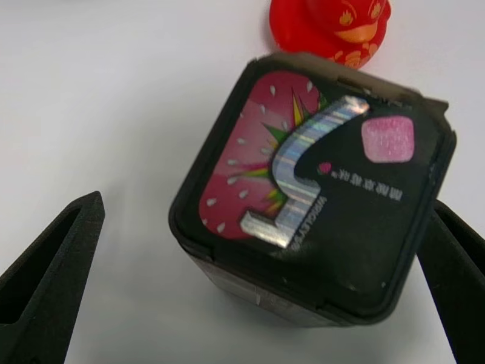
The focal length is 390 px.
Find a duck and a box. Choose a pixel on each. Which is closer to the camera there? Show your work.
Duck: at (330, 27), depth ~ 13.9 cm
Box: at (312, 207), depth ~ 6.9 cm
Depths: 6.9 < 13.9
Answer: box
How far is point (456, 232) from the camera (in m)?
0.096
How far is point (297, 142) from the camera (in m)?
0.072
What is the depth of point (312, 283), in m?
0.066
